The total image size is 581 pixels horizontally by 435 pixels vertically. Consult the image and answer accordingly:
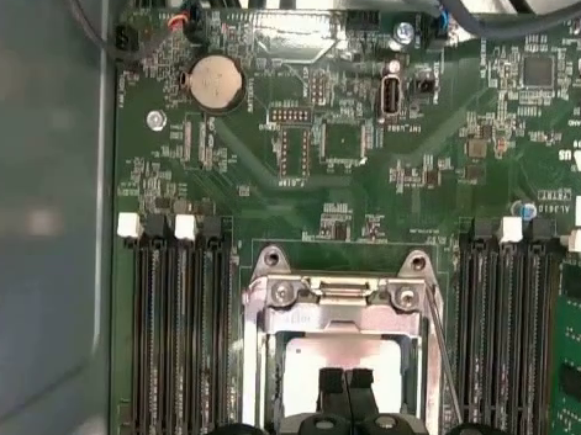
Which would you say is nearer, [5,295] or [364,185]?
[5,295]

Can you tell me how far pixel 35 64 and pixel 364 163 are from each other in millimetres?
113

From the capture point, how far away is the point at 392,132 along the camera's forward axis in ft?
0.605

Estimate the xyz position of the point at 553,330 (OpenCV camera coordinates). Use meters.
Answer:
(0.097, 0.042, 0.175)

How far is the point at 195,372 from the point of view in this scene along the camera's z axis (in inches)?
7.55

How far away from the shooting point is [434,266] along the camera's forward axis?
18.5 centimetres

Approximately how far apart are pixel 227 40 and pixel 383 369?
13.7cm

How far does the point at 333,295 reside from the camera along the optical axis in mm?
183

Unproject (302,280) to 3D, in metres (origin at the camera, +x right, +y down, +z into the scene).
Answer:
(0.005, 0.023, 0.184)

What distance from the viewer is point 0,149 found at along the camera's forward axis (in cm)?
13.1

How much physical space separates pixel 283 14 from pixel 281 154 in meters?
0.054

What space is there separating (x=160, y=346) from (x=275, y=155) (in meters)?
0.085

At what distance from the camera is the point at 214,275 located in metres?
0.189

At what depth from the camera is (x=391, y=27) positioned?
0.602 ft

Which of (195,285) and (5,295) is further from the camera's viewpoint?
(195,285)

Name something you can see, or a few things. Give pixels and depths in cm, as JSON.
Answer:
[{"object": "grey case wall", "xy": [12, 208], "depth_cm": 13.8}, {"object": "green card", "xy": [580, 356], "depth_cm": 16.2}, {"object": "cpu cover", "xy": [339, 297], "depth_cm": 18.2}]

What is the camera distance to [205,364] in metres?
0.193
